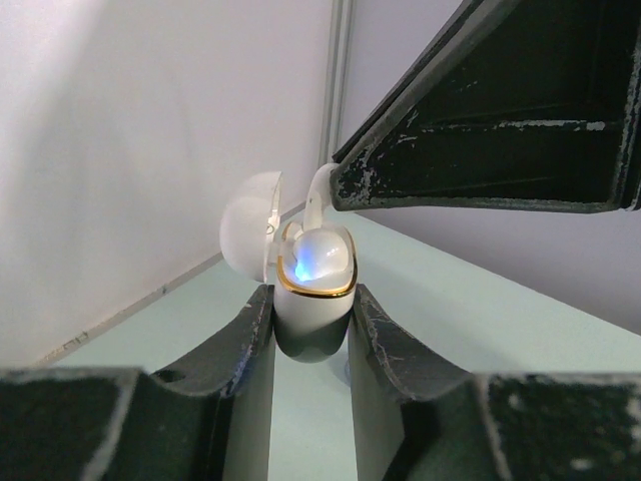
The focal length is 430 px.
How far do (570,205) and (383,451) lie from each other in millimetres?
94

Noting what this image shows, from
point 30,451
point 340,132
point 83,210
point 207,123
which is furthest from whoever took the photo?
point 340,132

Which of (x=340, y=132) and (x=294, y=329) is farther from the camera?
(x=340, y=132)

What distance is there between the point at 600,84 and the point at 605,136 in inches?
0.52

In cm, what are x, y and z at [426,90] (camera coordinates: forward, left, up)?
(11.9, -2.9, 4.2)

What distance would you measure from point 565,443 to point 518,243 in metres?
0.807

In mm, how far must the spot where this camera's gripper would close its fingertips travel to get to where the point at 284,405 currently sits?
399

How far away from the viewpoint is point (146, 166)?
564 mm

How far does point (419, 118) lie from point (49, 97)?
17.71 inches

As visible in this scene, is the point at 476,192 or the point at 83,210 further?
the point at 83,210

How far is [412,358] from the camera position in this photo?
0.086 metres

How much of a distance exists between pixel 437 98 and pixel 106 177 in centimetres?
49.9

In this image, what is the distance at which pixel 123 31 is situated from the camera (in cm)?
47.3

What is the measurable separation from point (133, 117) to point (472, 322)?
546 mm

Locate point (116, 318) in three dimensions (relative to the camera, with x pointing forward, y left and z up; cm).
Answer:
(60.3, 28.6, -10.9)

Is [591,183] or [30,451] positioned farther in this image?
[591,183]

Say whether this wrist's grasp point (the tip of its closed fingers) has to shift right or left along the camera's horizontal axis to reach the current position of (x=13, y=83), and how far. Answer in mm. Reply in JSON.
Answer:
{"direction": "left", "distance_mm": 290}

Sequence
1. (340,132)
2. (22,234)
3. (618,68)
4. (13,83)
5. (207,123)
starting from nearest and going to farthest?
(618,68) < (13,83) < (22,234) < (207,123) < (340,132)

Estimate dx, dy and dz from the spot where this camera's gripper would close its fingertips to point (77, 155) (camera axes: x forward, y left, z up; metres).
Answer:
(0.334, 0.273, 0.115)

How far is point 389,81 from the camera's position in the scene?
2.551ft

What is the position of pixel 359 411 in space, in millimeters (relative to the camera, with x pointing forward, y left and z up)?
(102, -9, -40)

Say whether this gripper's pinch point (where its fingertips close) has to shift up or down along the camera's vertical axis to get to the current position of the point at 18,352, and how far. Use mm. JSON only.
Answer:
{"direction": "down", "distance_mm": 115}

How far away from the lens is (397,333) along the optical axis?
10.2cm

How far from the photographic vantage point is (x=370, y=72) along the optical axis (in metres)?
0.790

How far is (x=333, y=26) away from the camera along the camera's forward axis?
76.7 cm

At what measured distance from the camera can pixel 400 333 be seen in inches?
4.04

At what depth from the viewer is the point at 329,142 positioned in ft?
2.907
